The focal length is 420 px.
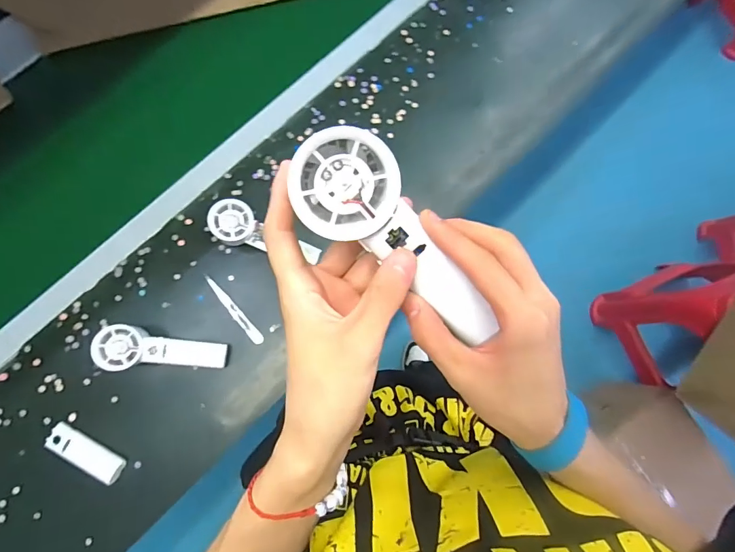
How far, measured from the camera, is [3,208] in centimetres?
65.8

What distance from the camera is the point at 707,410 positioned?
2.797ft

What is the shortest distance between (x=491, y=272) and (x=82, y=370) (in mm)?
584

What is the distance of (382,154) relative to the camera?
0.221m

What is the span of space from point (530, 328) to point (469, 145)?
1.648 ft

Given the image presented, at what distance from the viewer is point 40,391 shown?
0.556 m

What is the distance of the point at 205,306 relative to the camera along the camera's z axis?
23.73 inches

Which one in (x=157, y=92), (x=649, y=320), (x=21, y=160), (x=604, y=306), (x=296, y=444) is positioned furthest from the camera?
(x=604, y=306)

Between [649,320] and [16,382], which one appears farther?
[649,320]

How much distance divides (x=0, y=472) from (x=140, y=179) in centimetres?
50.4

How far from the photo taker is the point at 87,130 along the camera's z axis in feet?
2.357

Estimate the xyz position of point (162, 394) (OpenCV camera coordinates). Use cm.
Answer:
(-28.4, 16.4, 57.4)

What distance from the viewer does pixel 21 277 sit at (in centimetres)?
68.0

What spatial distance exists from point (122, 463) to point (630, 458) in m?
1.114

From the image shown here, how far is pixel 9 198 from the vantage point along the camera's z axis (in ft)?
2.171

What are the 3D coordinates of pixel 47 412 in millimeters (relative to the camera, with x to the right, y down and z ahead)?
(-426, 182, 554)

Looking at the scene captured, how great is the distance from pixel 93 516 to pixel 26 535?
0.091 m

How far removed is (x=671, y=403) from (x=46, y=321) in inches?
51.67

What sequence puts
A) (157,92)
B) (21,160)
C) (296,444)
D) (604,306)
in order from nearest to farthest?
(296,444), (21,160), (157,92), (604,306)

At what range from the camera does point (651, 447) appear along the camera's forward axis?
38.88 inches

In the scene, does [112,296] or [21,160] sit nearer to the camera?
[112,296]

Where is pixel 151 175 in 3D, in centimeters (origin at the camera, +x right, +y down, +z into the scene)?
(-41.3, -19.1, 79.5)

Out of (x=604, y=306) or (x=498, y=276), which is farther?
(x=604, y=306)
